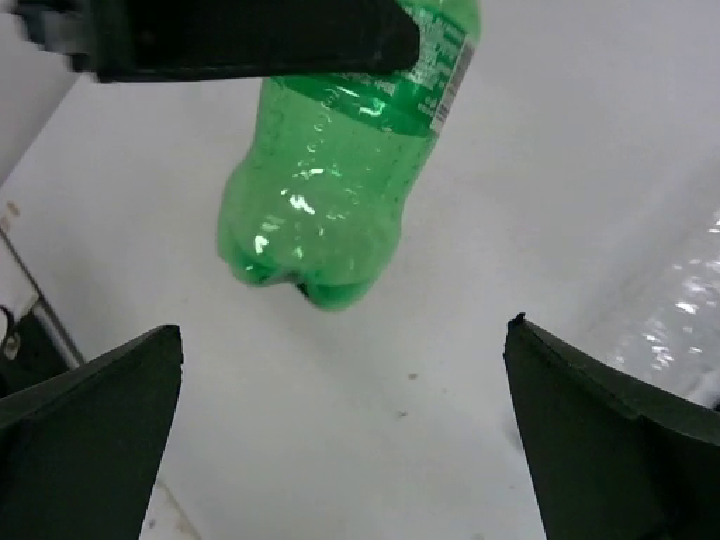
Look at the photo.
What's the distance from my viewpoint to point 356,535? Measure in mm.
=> approximately 373 mm
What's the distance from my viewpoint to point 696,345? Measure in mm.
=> approximately 314 mm
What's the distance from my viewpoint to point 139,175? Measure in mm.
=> approximately 549 mm
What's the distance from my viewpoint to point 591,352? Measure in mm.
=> approximately 337 mm
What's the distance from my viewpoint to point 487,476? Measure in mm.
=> approximately 347 mm
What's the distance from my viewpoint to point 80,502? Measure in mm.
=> approximately 96 mm
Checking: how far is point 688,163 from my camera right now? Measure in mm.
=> approximately 338 mm
